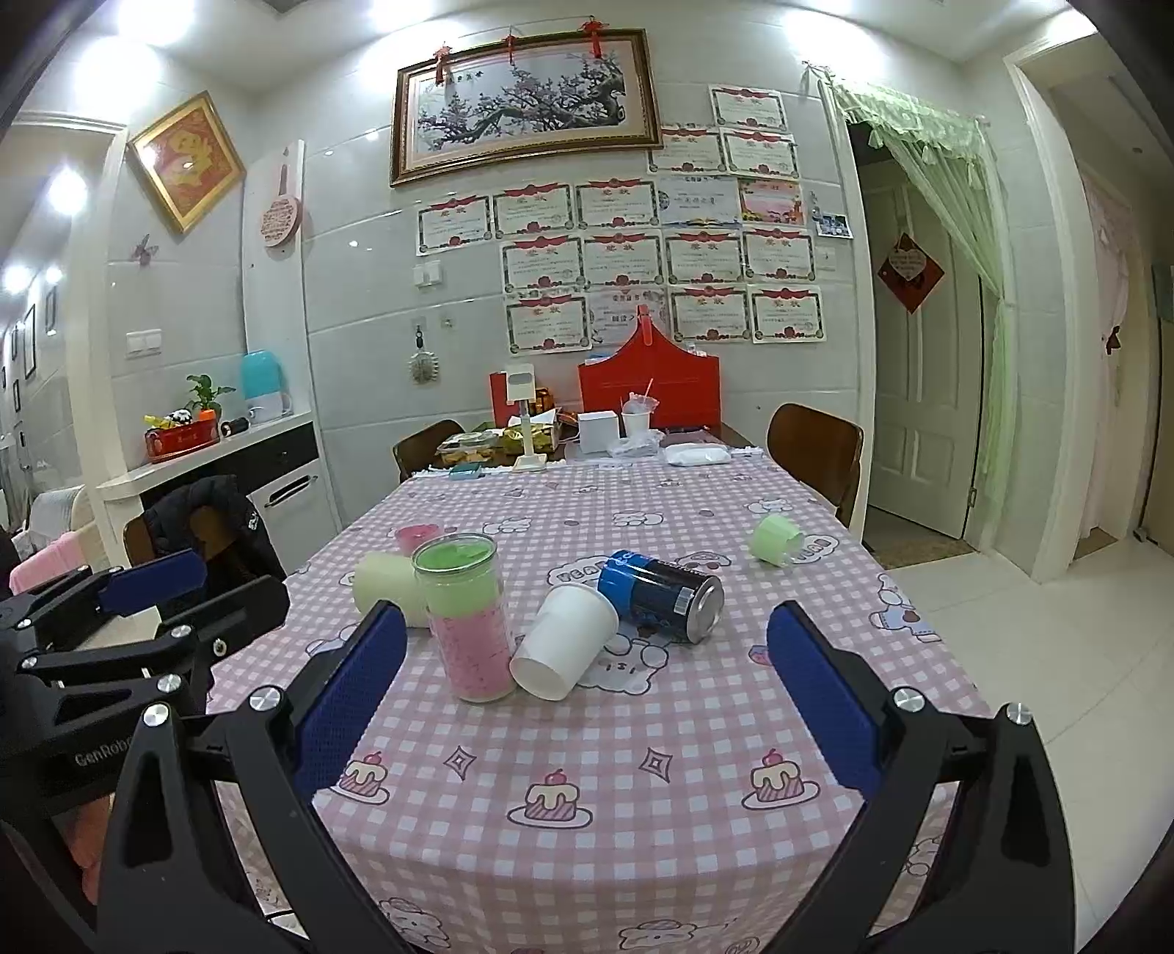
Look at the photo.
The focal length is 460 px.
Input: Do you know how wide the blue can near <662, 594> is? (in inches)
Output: Approximately 2.3 in.
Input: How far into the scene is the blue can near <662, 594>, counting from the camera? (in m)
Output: About 0.396 m.
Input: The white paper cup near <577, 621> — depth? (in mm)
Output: I'd estimate 362 mm.
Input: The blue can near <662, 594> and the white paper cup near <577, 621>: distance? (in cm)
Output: I get 8.4 cm.
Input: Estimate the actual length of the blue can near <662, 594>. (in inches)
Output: It's about 4.8 in long.
